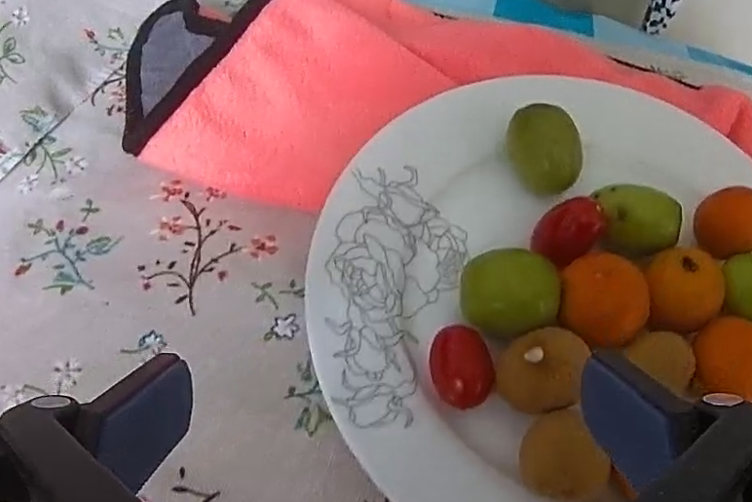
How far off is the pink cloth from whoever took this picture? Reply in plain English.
Looks like 29.4 centimeters.

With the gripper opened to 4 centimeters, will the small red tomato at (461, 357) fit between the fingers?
Yep

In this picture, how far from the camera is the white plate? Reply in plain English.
26.8 centimeters or so.

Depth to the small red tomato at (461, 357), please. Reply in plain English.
Around 21.9 centimeters.

